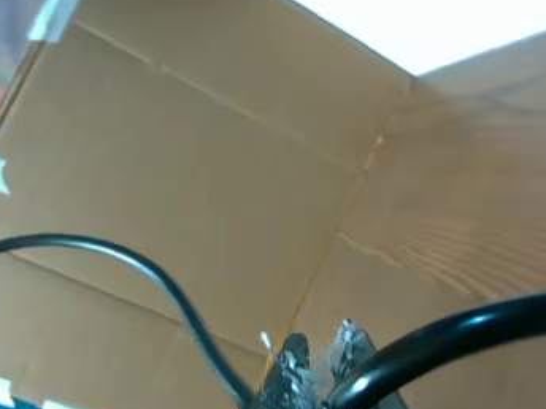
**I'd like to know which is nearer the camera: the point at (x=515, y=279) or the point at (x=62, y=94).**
The point at (x=515, y=279)

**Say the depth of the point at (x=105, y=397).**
~885 mm

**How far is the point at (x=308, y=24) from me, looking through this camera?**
~924 mm

